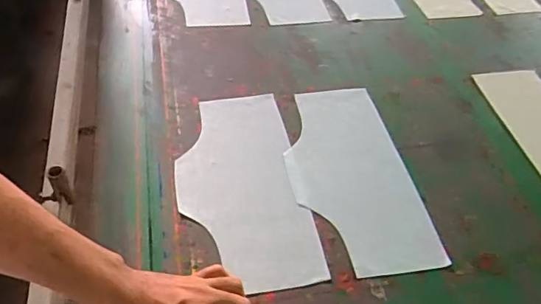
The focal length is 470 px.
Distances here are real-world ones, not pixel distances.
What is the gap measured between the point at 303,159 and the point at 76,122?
1.139 feet

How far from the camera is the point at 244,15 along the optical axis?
0.899 meters

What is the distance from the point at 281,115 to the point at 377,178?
180 millimetres

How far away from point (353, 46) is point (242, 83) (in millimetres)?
229

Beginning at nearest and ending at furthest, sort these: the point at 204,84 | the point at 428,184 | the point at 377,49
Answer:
the point at 428,184, the point at 204,84, the point at 377,49

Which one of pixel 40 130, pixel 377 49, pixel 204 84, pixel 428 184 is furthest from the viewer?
pixel 40 130

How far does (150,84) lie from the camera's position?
76.3 cm

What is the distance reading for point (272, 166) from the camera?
659 mm

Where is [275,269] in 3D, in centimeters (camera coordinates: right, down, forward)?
(0.6, 13.8, 55.4)

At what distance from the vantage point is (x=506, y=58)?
2.802ft

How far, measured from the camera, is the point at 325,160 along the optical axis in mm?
672

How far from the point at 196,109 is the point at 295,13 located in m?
0.304

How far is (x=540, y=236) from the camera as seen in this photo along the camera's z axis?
1.972ft

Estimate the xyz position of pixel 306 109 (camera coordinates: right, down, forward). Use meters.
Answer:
(0.056, -0.066, 0.741)

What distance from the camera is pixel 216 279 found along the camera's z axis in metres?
0.492

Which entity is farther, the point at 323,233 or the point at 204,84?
the point at 204,84

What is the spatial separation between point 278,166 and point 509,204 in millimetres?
317

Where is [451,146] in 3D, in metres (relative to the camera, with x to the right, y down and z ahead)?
(0.270, -0.008, 0.706)

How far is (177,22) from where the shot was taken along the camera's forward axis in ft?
2.881

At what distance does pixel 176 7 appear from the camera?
89.6 centimetres

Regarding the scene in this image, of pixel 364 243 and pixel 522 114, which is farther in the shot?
pixel 522 114

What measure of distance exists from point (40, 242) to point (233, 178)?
27.4 centimetres
